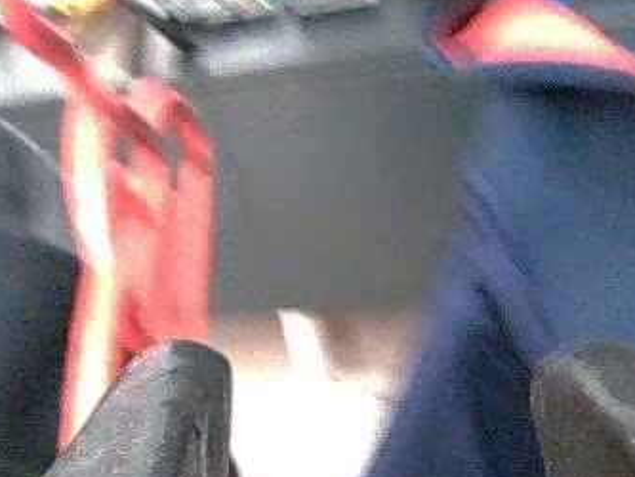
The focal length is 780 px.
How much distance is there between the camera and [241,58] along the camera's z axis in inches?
31.81

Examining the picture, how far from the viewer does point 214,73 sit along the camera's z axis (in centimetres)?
80.8

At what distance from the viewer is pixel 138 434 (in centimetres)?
6.9

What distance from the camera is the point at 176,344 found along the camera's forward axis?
90 millimetres

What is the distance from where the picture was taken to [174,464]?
6.6 centimetres

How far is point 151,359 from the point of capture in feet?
0.279
